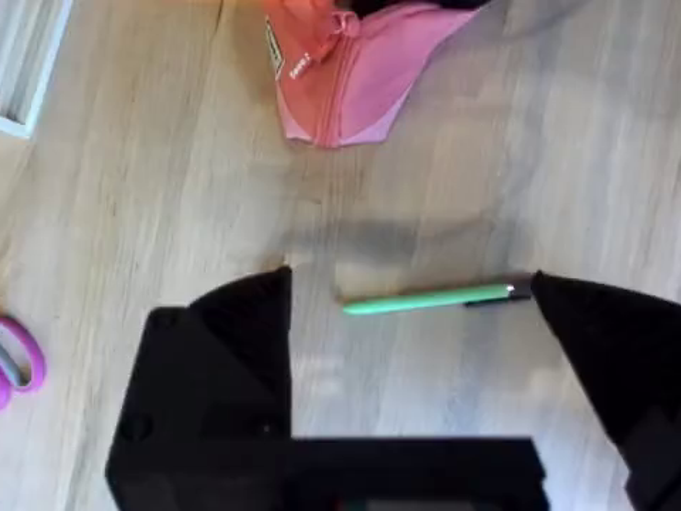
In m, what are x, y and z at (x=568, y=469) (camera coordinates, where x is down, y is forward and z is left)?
(0.146, 0.366, -0.154)

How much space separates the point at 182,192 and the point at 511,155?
24.7 centimetres

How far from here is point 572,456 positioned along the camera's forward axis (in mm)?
366

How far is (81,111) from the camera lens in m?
0.412

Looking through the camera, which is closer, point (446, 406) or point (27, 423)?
point (446, 406)

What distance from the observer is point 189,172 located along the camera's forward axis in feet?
1.313

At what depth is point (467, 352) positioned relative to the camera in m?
0.375

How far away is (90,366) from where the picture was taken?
40.2 centimetres

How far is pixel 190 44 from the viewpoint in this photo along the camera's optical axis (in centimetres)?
40.4

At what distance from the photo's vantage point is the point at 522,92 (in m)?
0.379

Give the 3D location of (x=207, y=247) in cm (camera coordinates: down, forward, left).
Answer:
(-0.6, 39.7, 10.4)

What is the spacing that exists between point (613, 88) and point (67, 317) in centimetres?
44.3

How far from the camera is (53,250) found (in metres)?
0.409

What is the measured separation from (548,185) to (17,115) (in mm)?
418

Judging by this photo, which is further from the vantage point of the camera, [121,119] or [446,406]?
[121,119]

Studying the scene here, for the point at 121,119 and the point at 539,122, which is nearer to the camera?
the point at 539,122

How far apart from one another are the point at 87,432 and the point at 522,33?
44.8cm

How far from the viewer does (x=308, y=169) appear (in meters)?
0.391

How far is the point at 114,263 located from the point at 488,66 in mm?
322

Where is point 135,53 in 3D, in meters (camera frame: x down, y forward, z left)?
(-0.164, 0.409, 0.167)

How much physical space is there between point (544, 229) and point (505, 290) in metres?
0.051
